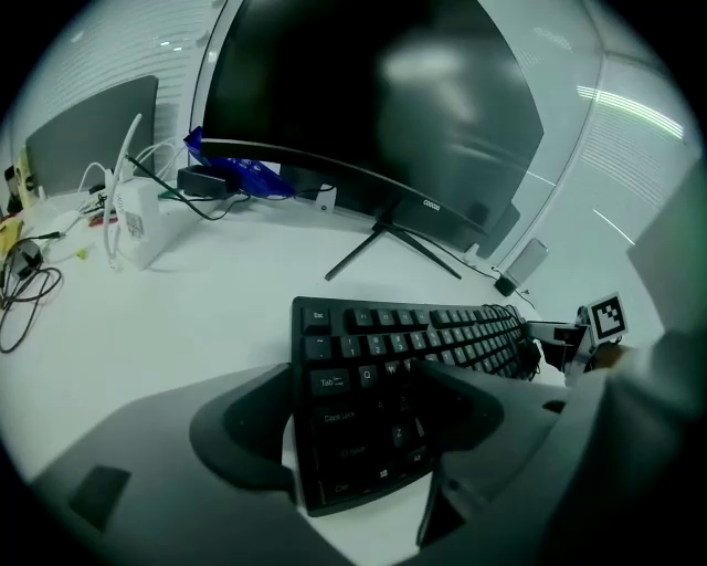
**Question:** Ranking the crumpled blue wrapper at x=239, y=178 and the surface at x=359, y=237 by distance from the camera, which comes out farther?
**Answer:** the surface at x=359, y=237

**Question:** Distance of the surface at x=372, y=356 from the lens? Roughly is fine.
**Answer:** 10 cm

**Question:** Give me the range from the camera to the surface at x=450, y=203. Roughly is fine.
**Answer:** 25 cm

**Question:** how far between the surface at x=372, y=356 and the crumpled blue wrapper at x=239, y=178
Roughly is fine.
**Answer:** 29 cm

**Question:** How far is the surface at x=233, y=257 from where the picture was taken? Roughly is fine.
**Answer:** 17 cm

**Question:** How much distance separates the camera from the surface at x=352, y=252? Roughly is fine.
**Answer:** 24 cm

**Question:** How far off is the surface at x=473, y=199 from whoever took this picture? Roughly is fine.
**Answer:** 26 cm

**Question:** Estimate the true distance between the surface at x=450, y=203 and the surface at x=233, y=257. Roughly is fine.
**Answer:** 34 cm

